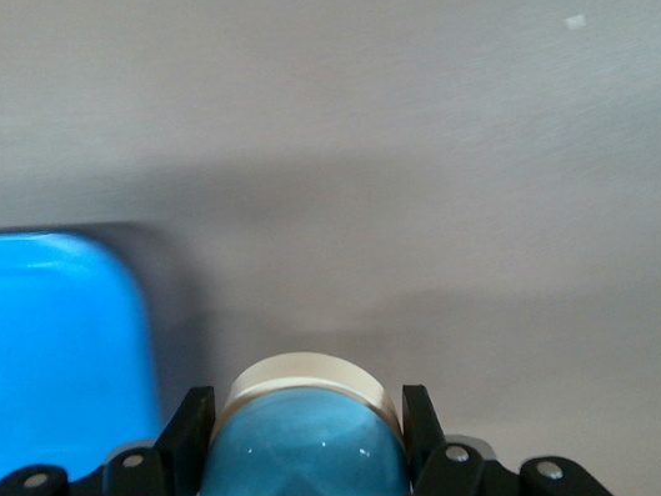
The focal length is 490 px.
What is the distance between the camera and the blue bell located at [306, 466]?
11.8 cm
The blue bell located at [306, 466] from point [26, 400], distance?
19.3 cm
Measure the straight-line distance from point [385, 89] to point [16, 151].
17.0 cm
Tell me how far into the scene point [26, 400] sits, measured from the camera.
24.3 cm
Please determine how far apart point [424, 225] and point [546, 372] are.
8.9 cm
